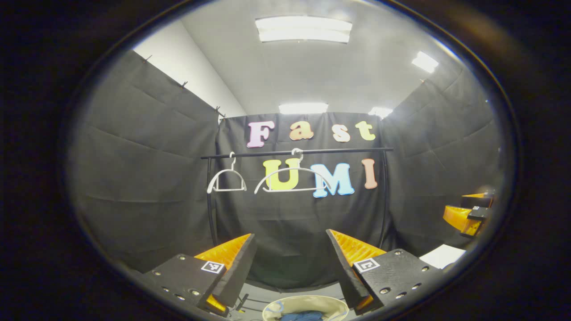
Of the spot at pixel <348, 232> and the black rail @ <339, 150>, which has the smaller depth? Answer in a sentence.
The black rail @ <339, 150> is closer.
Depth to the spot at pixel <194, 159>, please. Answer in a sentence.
I'd say 1103 mm.
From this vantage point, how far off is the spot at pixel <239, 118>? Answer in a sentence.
It's roughly 1534 mm from the lens.
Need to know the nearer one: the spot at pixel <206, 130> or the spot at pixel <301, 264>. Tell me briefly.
Should be the spot at pixel <301, 264>.
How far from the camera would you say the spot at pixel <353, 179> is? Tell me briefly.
Estimated at 1055 mm.
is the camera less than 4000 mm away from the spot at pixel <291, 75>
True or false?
true
